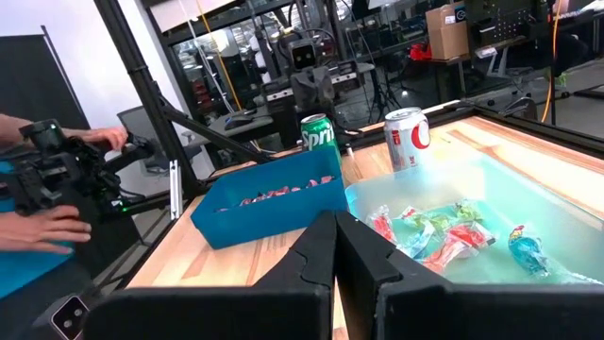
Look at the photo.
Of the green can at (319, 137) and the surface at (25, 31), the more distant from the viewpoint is the surface at (25, 31).
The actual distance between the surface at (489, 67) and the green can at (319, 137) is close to 3.01 m.
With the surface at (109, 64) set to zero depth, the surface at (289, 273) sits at -2.73 m.
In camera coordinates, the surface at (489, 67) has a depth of 2.92 m.
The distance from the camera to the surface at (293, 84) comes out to 0.56 m.
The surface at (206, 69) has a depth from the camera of 3.44 m.
